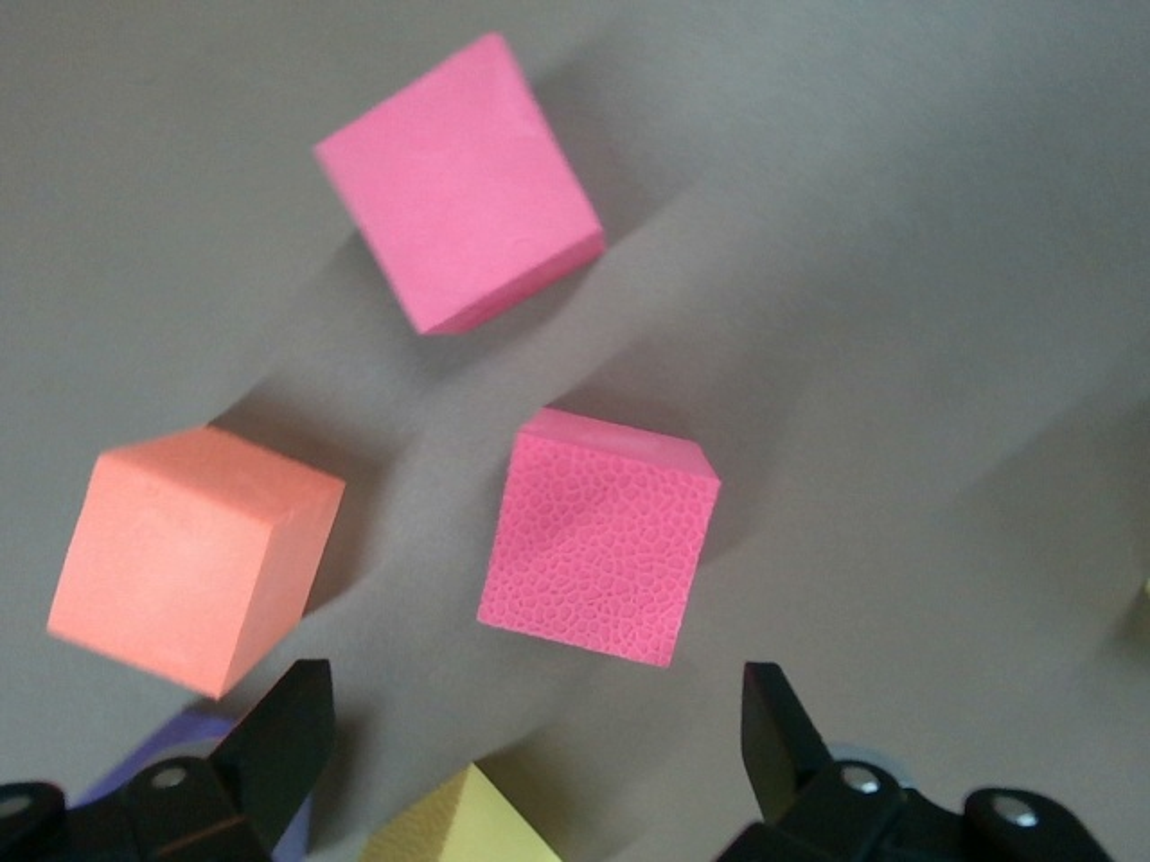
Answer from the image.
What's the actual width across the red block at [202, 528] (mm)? Around 81 millimeters.
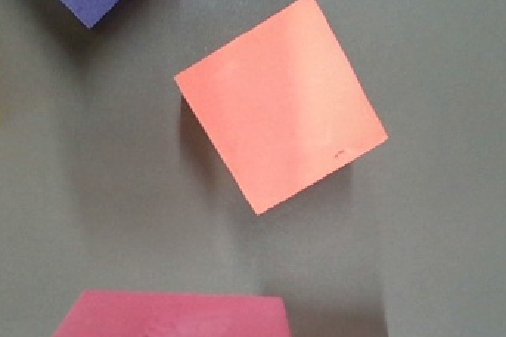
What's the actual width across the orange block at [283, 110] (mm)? Around 58 millimeters.
